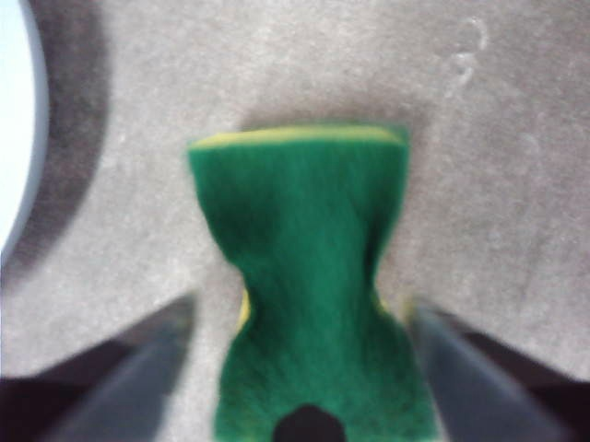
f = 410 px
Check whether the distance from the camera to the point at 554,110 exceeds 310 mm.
no
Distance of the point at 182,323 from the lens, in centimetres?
It's 11.5 cm away.
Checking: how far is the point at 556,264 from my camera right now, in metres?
Close to 0.153 m.
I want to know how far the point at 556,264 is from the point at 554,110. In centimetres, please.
Somewhere around 5.6 cm.
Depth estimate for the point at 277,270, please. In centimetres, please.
I'd estimate 12.3 cm.
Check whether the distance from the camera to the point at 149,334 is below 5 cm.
no
